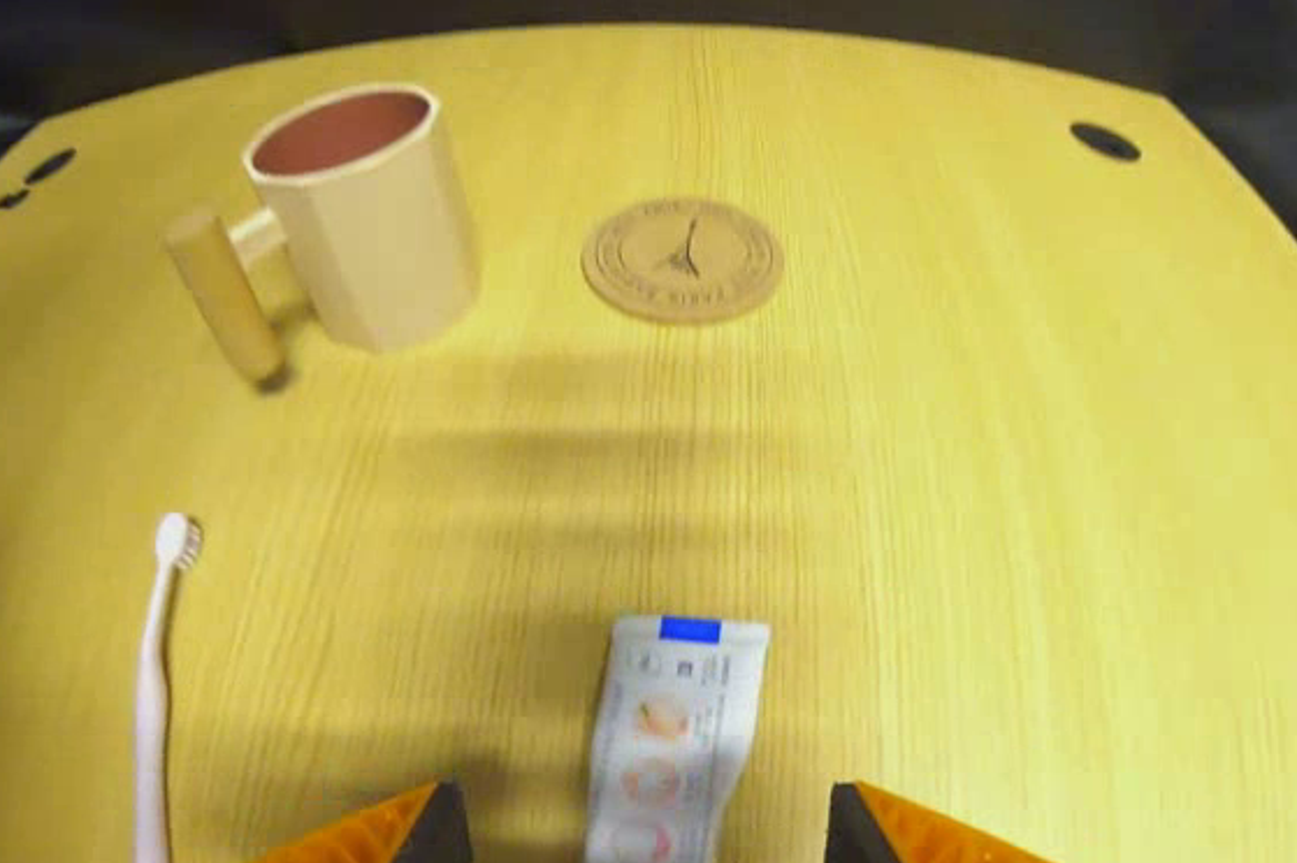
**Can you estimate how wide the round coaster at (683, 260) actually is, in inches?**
3.8 inches

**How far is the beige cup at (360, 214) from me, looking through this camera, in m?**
0.253 meters

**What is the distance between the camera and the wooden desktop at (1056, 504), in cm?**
26.6 centimeters

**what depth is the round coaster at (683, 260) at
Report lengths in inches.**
13.4 inches

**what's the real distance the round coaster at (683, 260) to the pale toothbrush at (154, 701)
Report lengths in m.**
0.315 meters

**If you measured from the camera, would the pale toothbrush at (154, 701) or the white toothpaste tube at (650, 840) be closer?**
The white toothpaste tube

